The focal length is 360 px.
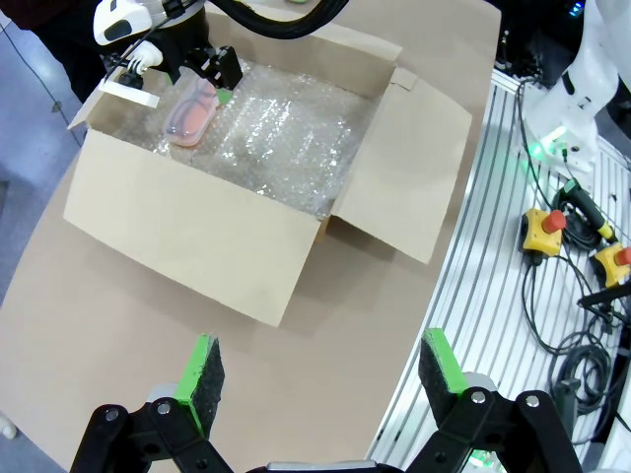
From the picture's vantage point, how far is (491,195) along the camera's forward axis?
0.67 meters

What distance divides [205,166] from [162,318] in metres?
0.22

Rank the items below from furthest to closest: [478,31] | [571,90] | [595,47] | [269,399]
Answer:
[478,31]
[571,90]
[595,47]
[269,399]

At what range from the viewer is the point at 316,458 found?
387 millimetres

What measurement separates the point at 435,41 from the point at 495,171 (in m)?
0.30

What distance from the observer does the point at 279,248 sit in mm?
375

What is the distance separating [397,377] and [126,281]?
378 millimetres

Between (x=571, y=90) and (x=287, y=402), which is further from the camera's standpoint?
(x=571, y=90)

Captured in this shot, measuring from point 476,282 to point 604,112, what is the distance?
2396 millimetres

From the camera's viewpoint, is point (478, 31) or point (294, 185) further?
point (478, 31)

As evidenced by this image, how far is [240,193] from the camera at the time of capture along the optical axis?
1.231ft

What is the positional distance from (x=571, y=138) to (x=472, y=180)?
0.28 meters

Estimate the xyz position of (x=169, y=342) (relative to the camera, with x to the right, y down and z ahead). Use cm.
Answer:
(-18.5, 12.8, 41.7)

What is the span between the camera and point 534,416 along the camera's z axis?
7.8 cm

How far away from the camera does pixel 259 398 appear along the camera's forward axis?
0.41m

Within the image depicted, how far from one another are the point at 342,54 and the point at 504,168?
44.4 centimetres

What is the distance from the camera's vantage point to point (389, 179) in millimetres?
391

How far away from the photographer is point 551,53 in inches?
70.27

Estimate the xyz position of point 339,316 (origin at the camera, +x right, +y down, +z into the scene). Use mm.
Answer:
(31, 94, 440)

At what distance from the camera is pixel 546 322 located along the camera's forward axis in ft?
1.96

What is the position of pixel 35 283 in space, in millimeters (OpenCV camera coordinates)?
(-424, 63, 421)

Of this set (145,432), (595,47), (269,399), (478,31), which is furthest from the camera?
(478,31)
